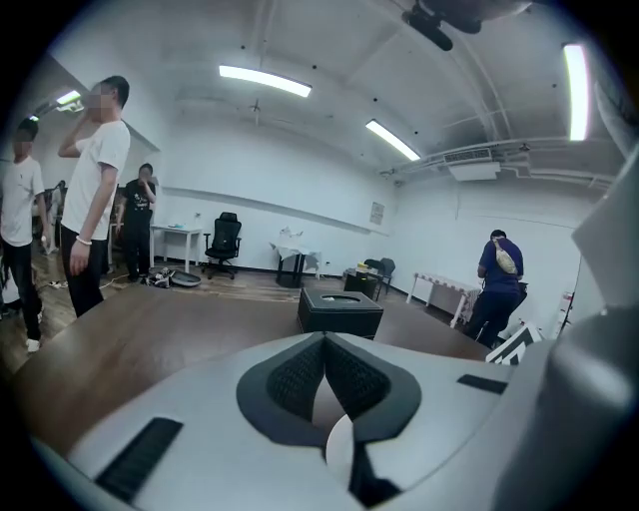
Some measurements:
In terms of distance to the camera, between pixel (267, 160) and pixel (182, 232) the larger belongs to pixel (267, 160).
The depth at pixel (439, 228) is 3.23 m.
Seen from the camera, of pixel (217, 130) and pixel (216, 316) the further one is pixel (217, 130).
